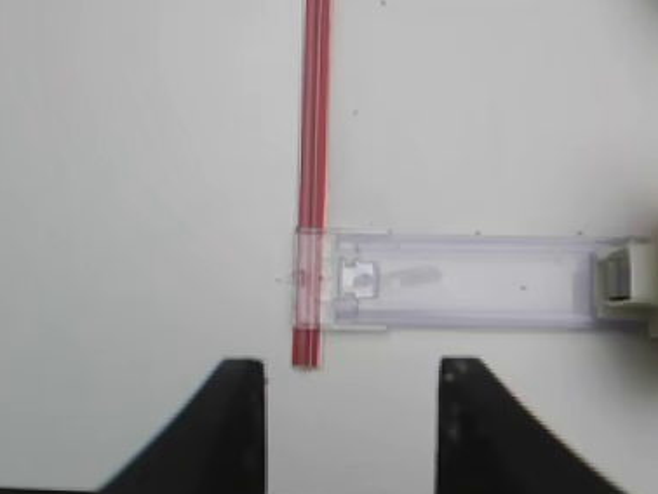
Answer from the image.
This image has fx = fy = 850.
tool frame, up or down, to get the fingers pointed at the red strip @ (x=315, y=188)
down

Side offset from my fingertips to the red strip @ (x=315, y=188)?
left: 11 millimetres

